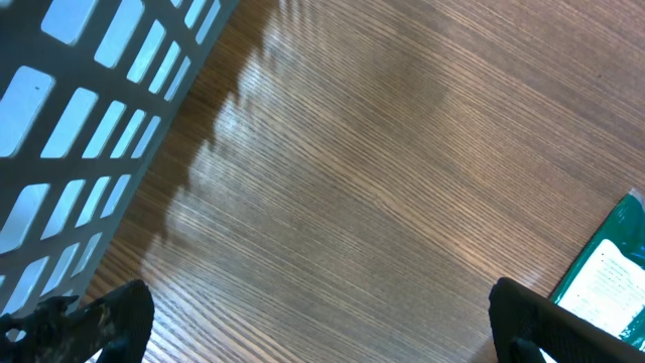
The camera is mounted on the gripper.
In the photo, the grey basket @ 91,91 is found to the left of the gripper.
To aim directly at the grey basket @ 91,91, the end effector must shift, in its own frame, up.
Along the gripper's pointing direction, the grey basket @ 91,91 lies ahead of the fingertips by 66 mm.
